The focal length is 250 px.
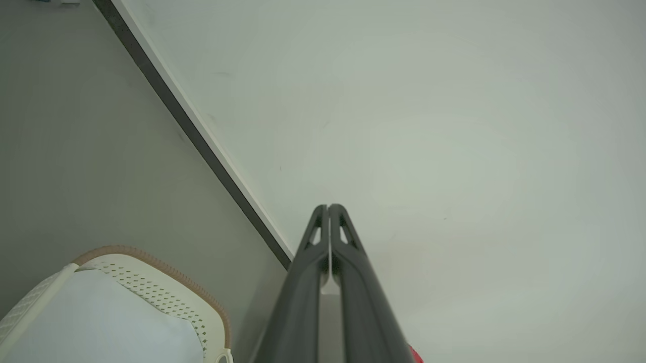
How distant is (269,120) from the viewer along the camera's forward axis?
0.635 m

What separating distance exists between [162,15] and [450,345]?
1.587 meters

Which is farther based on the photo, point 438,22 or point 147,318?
point 438,22

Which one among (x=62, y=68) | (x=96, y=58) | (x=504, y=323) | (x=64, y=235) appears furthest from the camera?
(x=504, y=323)

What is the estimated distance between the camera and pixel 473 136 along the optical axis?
0.601 metres

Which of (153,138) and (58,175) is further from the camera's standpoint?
(153,138)

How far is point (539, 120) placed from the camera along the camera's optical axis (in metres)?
0.560

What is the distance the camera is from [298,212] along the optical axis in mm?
791

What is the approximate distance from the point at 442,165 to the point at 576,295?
31.60 inches

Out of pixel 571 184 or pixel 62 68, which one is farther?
pixel 571 184

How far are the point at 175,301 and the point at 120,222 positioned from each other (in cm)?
19.2

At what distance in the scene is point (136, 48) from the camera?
561 mm

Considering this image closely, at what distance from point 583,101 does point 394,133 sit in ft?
1.406

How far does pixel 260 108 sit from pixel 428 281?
820 millimetres

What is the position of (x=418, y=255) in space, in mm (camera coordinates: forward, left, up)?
(836, -326, -216)

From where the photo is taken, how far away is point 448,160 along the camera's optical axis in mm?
641

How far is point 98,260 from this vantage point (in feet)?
1.066

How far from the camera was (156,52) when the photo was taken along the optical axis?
567 millimetres

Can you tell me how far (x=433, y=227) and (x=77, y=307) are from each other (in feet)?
2.698

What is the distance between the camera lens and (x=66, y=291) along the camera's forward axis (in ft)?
1.031

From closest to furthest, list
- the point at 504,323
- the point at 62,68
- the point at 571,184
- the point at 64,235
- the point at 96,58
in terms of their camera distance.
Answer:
the point at 64,235
the point at 62,68
the point at 96,58
the point at 571,184
the point at 504,323

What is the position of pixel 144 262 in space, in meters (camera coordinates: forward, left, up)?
(0.344, 0.256, -0.100)

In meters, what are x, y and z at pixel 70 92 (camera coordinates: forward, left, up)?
(0.439, 0.481, 0.193)
